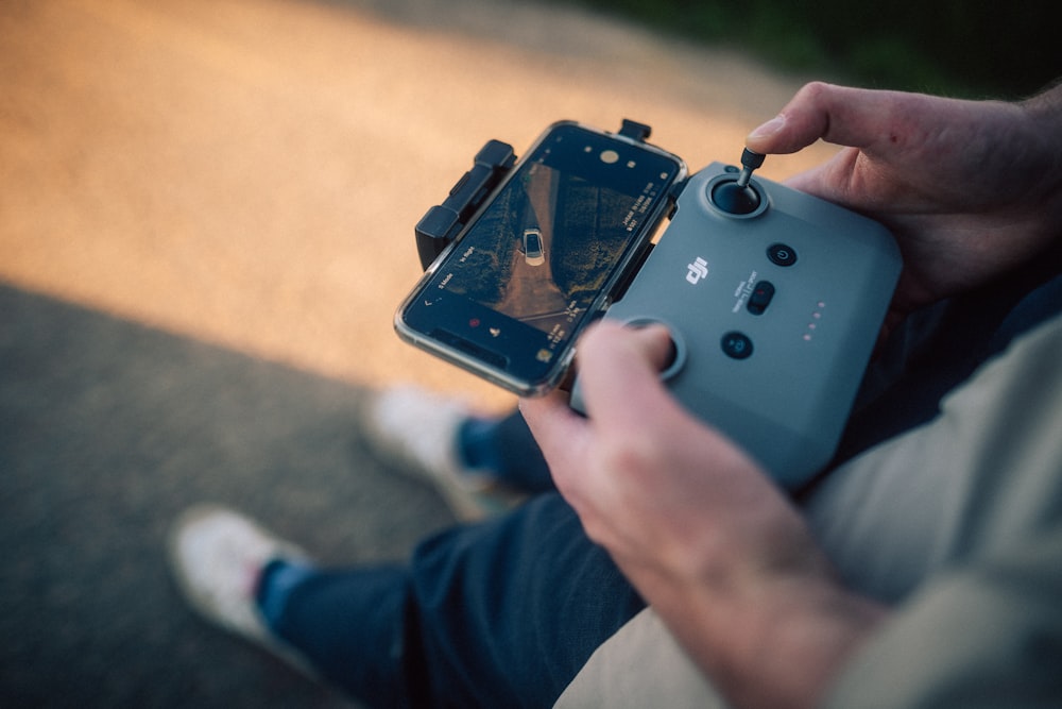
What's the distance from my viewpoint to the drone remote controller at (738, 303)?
13.0 in
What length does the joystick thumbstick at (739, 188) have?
1.1 in
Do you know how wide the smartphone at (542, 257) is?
2.6 in
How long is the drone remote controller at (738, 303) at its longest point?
6.7 in
